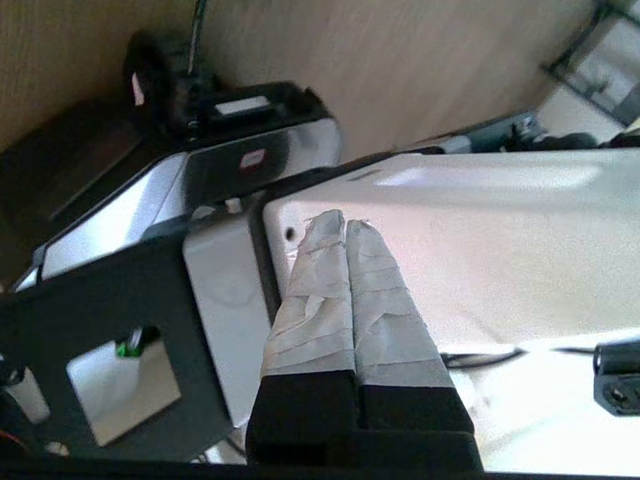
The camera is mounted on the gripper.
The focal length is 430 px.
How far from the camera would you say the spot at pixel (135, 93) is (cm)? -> Maybe 57cm.
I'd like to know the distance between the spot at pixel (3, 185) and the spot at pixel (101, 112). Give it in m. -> They're about 0.15m apart.
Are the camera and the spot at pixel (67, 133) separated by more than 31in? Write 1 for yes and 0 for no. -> 0
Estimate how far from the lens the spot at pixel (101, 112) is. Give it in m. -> Roughly 0.55m.
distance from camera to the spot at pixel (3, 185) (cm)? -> Around 48cm.
